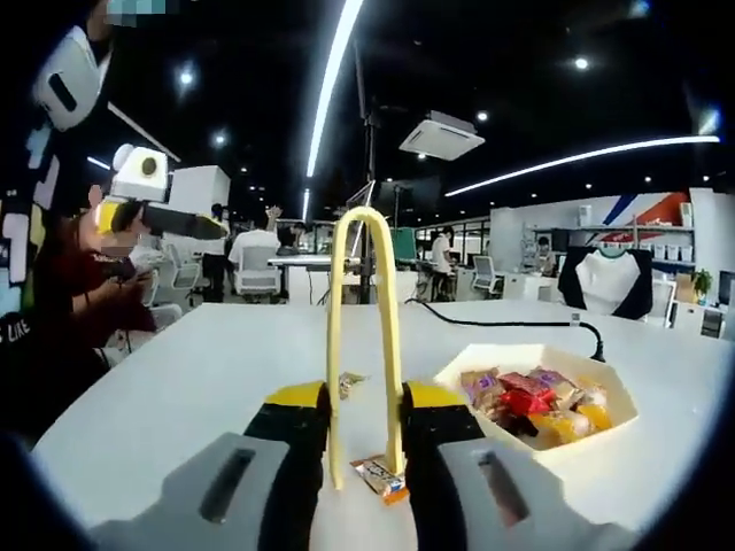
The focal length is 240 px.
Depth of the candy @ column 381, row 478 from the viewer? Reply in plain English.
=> Estimated at 10.9 cm.
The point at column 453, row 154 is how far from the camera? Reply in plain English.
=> The depth is 308.4 cm.
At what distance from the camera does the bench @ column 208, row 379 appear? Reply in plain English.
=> 19.4 cm from the camera.
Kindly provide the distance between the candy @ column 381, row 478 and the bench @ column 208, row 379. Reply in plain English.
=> That's roughly 19.2 cm.
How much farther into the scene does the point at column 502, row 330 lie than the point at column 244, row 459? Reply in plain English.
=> It's 38.6 cm farther away.
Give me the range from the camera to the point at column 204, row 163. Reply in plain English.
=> Roughly 386.4 cm from the viewpoint.
